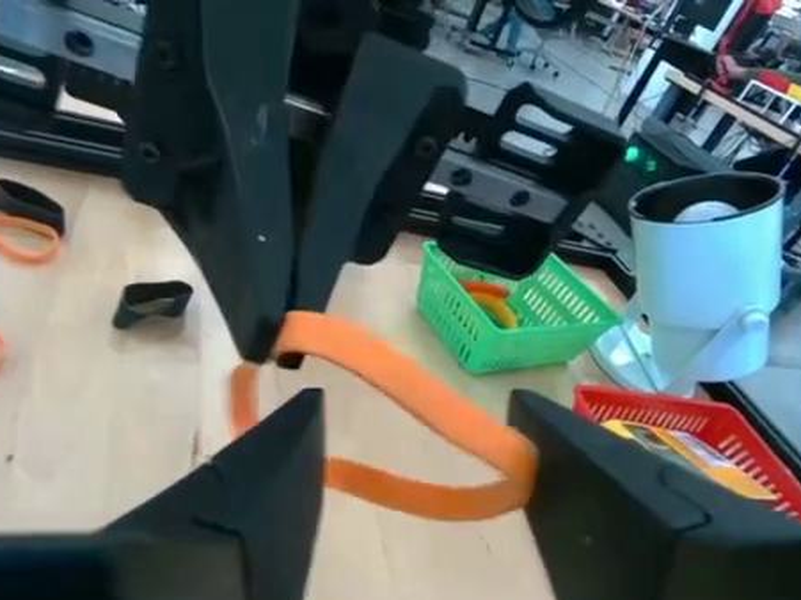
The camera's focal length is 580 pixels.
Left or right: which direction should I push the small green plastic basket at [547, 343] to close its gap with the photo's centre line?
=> left
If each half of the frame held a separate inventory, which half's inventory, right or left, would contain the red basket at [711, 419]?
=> right
